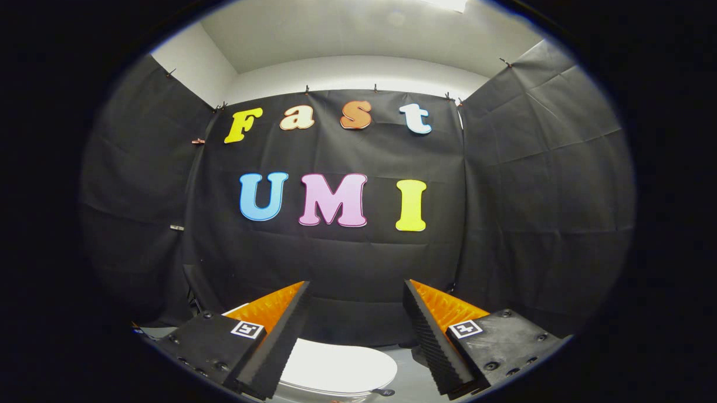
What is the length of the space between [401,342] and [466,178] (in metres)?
1.22

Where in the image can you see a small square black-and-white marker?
(247, 329)

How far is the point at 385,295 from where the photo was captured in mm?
884

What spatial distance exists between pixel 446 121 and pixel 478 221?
804mm

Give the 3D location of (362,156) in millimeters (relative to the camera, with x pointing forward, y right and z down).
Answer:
(1043, 24, -284)

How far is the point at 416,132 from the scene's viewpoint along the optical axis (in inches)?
43.34

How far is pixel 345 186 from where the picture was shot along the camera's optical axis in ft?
3.27

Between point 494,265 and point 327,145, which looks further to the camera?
point 327,145

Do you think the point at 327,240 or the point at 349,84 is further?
the point at 349,84

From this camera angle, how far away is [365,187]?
1.00 m

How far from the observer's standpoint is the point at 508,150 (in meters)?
0.72

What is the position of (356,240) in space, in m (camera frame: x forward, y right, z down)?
(0.939, -0.010, 0.221)

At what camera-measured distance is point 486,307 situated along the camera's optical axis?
2.060ft

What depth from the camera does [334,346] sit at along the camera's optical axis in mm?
414

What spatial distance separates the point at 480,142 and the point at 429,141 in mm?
330

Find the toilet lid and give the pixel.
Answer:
[338, 368]

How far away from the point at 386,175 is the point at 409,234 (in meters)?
0.38

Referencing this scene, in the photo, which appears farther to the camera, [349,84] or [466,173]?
[349,84]

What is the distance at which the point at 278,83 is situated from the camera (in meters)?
1.30

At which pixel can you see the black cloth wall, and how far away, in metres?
[344,263], 0.915 metres
